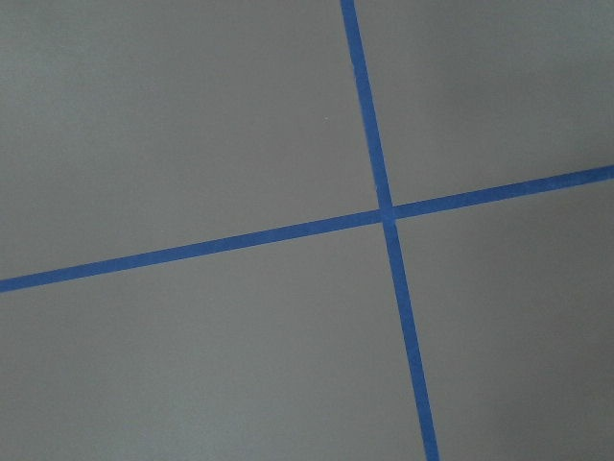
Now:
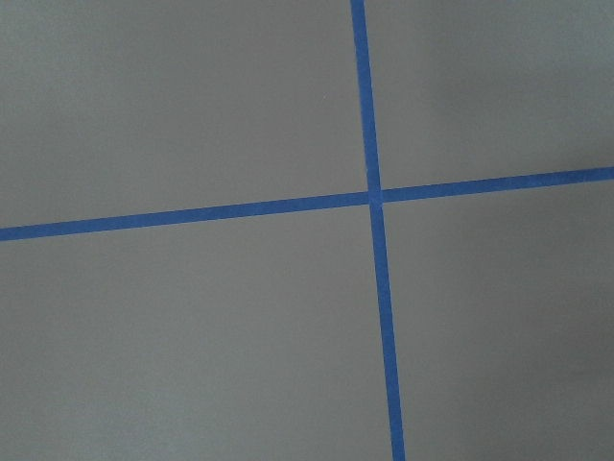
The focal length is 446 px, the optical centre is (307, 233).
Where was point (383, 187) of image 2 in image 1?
[394, 204]
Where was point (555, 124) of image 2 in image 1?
[571, 121]
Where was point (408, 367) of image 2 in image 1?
[437, 386]
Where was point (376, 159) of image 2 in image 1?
[385, 176]
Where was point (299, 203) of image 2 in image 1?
[311, 226]
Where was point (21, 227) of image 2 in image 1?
[44, 273]
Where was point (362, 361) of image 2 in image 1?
[389, 383]
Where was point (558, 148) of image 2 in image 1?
[576, 146]
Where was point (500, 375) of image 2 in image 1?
[536, 388]
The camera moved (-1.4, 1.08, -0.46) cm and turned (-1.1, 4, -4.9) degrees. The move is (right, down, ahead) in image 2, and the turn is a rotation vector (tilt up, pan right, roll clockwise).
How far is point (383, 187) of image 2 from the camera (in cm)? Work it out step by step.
Match in image 1: (394, 204)
Lens distortion: small
Without the rotation = (394, 204) rotated by (1.1, -4, 4.9) degrees = (365, 202)
Parallax in x = 365 - 383 = -18 px
Pixels from centre = 365 - 307 = 58 px
Depth = (focal length × move right - pixels from centre × move ahead) / parallax = (446 × (-1.4) - 58 × (-0.46)) / (-18) = (-624.4 - (-26.68)) / (-18) = -597.72 / (-18) = 33.2 cm
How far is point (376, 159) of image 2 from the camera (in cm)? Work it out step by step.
Match in image 1: (385, 176)
Lens distortion: small
Without the rotation = (385, 176) rotated by (1.1, -4, 4.9) degrees = (358, 173)
Parallax in x = 358 - 376 = -18 px
Pixels from centre = 358 - 307 = 51 px
Depth = (focal length × move right - pixels from centre × move ahead) / parallax = (446 × (-1.4) - 51 × (-0.46)) / (-18) = (-624.4 - (-23.46)) / (-18) = -600.94 / (-18) = 33.4 cm
